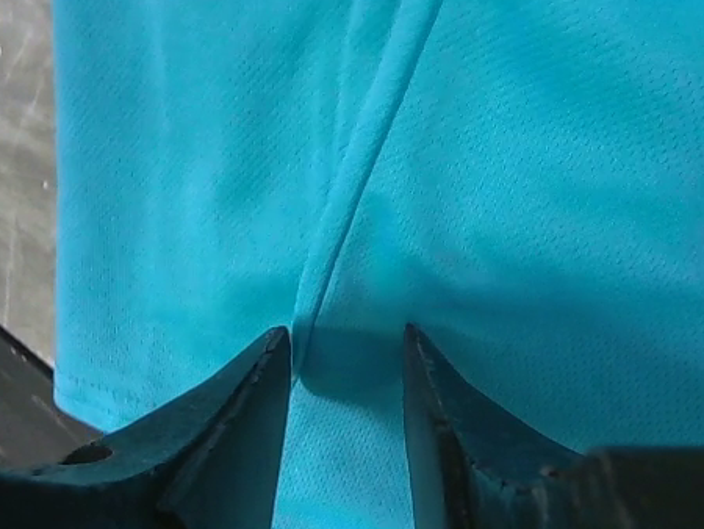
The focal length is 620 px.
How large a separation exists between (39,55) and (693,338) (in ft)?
0.64

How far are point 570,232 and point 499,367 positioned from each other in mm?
35

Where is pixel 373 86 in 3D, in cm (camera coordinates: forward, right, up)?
(13.1, 0.4, 3.8)

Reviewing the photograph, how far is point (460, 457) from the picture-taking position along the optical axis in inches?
2.93

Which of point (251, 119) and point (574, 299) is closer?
point (574, 299)

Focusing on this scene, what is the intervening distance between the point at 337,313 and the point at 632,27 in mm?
87

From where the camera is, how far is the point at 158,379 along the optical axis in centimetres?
19.7

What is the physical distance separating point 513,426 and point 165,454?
1.88 inches

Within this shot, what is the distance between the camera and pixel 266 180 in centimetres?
15.5

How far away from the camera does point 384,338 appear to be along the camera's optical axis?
0.15 m

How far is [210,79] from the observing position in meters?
0.15

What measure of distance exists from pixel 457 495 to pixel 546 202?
0.07 m

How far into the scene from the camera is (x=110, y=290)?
0.20m

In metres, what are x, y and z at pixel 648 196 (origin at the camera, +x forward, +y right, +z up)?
(0.111, 0.054, 0.012)

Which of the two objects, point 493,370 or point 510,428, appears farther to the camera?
point 493,370

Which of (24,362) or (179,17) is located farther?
(24,362)

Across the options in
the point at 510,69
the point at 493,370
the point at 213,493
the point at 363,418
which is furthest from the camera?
the point at 363,418

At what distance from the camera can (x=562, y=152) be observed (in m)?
0.12

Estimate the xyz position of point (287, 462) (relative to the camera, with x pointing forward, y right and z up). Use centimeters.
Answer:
(16.8, -1.8, -5.4)

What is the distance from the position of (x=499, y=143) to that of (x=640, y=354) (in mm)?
51

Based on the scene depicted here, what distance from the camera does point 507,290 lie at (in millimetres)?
129

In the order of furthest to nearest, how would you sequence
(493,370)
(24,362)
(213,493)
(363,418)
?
(24,362)
(363,418)
(493,370)
(213,493)

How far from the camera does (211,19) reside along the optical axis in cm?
14.8
